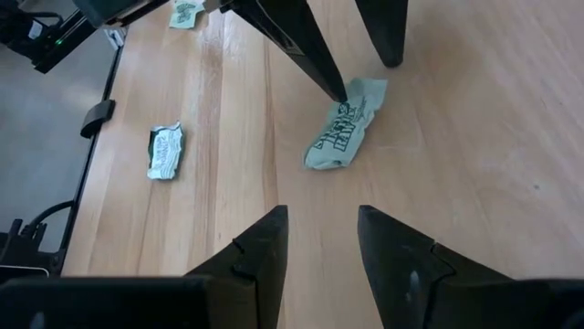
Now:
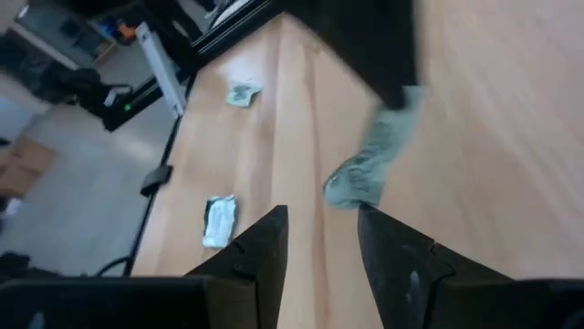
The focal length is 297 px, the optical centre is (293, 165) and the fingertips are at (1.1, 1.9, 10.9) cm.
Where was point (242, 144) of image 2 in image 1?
[188, 71]
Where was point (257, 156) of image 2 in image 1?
[205, 82]
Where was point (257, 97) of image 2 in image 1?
[202, 16]
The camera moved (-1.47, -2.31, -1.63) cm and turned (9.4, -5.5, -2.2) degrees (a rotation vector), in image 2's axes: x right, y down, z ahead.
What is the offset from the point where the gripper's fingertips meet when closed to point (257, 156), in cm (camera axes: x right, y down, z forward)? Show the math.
Match in image 1: (205, 82)
Lens distortion: small
With the camera's turn undone = (205, 82) rotated by (-9.4, 5.5, 2.2) degrees = (240, 131)
Parallax in y = 131 - 156 = -25 px
Pixels from centre = 131 - 165 = -34 px
Depth = (focal length * move down - pixels from centre * move ahead) / parallax = (297 * (-2.31) - (-34) * (-1.63)) / (-25) = (-686.07 - 55.42) / (-25) = -741.49 / (-25) = 29.7 cm
Right of the camera = (x - centre x) * depth / focal length = (257 - 293) * 29.7 / 297 = -3.6 cm
Down from the camera = (y - centre y) * depth / focal length = (156 - 165) * 29.7 / 297 = -0.9 cm
Offset = (right, down, depth) - fingertips = (-3.6, -0.9, 29.7) - (1.1, 1.9, 10.9) = (-4.7, -2.8, 18.8) cm
Between the fingers? no
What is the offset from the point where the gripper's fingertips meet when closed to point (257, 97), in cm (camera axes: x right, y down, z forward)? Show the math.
Match in image 1: (202, 16)
Lens distortion: small
With the camera's turn undone = (202, 16) rotated by (-9.4, 5.5, 2.2) degrees = (242, 73)
Parallax in y = 73 - 97 = -24 px
Pixels from centre = 73 - 165 = -92 px
Depth = (focal length * move down - pixels from centre * move ahead) / parallax = (297 * (-2.31) - (-92) * (-1.63)) / (-24) = (-686.07 - 149.96) / (-24) = -836.03 / (-24) = 34.8 cm
Right of the camera = (x - centre x) * depth / focal length = (257 - 293) * 34.8 / 297 = -4.2 cm
Down from the camera = (y - centre y) * depth / focal length = (97 - 165) * 34.8 / 297 = -8.0 cm
Offset = (right, down, depth) - fingertips = (-4.2, -8.0, 34.8) - (1.1, 1.9, 10.9) = (-5.3, -9.9, 23.9) cm
Between the fingers? no
